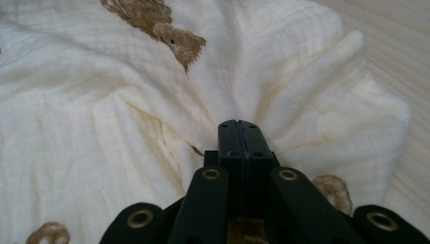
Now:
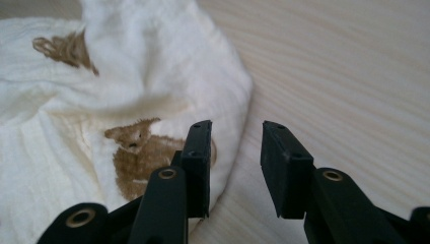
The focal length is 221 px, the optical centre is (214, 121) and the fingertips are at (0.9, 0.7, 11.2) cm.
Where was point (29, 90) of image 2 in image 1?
[107, 71]
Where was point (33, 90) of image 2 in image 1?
[112, 73]
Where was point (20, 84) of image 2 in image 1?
[97, 59]
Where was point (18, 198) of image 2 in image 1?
[90, 204]
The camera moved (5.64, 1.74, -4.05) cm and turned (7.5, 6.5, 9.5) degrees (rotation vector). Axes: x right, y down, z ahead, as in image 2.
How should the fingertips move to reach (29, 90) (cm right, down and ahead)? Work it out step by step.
In image 1: (107, 71)
Lens distortion: small
Corrected for the turn = (107, 71) rotated by (-7.5, -6.5, -9.5) degrees = (71, 120)
Parallax in x = 71 − 29 = 42 px
Pixels from centre = 71 − 214 = -143 px
Depth = (focal length × move right − pixels from centre × move ahead) / parallax = (221 × 5.64 − (-143) × (-4.05)) / 42 = (1246.44 − 579.15) / 42 = 667.29 / 42 = 15.9 cm
Right of the camera = (x − centre x) × depth / focal length = (29 − 214) × 15.9 / 221 = -13.3 cm
Down from the camera = (y − centre y) × depth / focal length = (90 − 121) × 15.9 / 221 = -2.2 cm
Offset = (right, down, depth) − fingertips = (-13.3, -2.2, 15.9) − (0.9, 0.7, 11.2) = (-14.2, -2.9, 4.7) cm
Between the fingers? no
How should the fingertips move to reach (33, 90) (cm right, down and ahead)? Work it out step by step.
In image 1: (112, 73)
Lens distortion: small
Corrected for the turn = (112, 73) rotated by (-7.5, -6.5, -9.5) degrees = (77, 121)
Parallax in x = 77 − 33 = 44 px
Pixels from centre = 77 − 214 = -137 px
Depth = (focal length × move right − pixels from centre × move ahead) / parallax = (221 × 5.64 − (-137) × (-4.05)) / 44 = (1246.44 − 554.85) / 44 = 691.59 / 44 = 15.7 cm
Right of the camera ≈ -13.0 cm
Down from the camera ≈ -2.2 cm
Offset = (right, down, depth) − fingertips = (-13.0, -2.2, 15.7) − (0.9, 0.7, 11.2) = (-13.9, -2.9, 4.5) cm
Between the fingers? no
